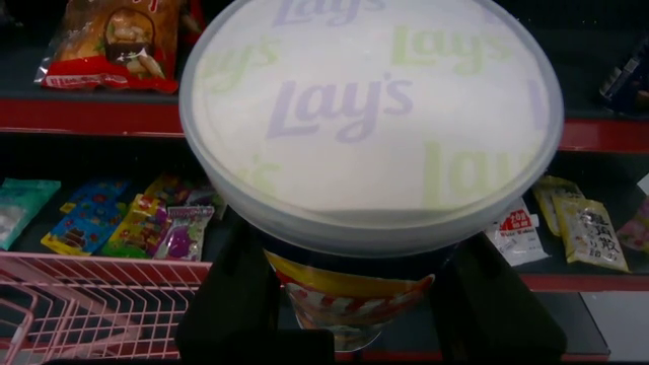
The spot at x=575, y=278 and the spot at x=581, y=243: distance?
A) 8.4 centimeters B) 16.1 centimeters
A
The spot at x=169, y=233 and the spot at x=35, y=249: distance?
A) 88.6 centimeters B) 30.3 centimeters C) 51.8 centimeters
B
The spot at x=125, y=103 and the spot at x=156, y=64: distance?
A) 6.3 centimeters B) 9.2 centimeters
A
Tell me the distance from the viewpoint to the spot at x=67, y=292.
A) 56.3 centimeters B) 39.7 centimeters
A
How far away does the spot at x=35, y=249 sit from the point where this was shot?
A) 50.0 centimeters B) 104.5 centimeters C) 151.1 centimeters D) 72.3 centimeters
D
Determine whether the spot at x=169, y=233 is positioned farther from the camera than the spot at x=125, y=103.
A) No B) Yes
B
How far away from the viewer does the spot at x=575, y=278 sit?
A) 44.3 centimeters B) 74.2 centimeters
B
